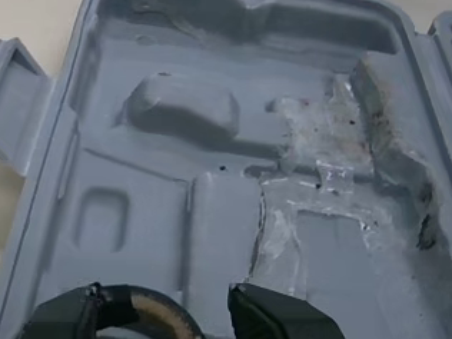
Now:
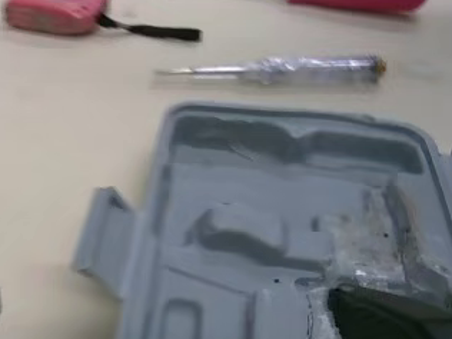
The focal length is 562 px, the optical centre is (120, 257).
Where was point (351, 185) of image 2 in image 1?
[312, 69]
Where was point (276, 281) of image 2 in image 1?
[222, 168]
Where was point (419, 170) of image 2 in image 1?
[393, 51]
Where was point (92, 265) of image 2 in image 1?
out of view
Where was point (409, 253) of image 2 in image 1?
[380, 140]
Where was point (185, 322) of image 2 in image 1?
[108, 215]
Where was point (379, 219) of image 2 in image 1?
[345, 105]
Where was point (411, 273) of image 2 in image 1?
[381, 164]
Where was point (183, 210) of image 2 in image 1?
[111, 87]
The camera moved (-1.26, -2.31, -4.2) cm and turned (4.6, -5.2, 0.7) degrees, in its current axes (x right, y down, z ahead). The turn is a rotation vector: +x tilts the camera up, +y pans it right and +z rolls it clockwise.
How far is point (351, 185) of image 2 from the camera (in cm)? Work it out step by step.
Same point in image 1: (312, 69)
Lens distortion: small
Without the rotation = (312, 69) rotated by (-4.6, 5.2, -0.7) degrees = (363, 110)
Disparity in y = 110 − 185 = -75 px
Pixels from centre = 110 − 257 = -147 px
Depth = (focal length × move down − pixels from centre × move ahead) / disparity = (562 × (-2.31) − (-147) × (-4.2)) / (-75) = (-1298.22 − 617.4) / (-75) = -1915.62 / (-75) = 25.5 cm
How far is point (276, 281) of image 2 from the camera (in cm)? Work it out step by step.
Same point in image 1: (222, 168)
Lens distortion: small
Without the rotation = (222, 168) rotated by (-4.6, 5.2, -0.7) degrees = (274, 211)
Disparity in y = 211 − 281 = -70 px
Pixels from centre = 211 − 257 = -46 px
Depth = (focal length × move down − pixels from centre × move ahead) / disparity = (562 × (-2.31) − (-46) × (-4.2)) / (-70) = (-1298.22 − 193.2) / (-70) = -1491.42 / (-70) = 21.3 cm
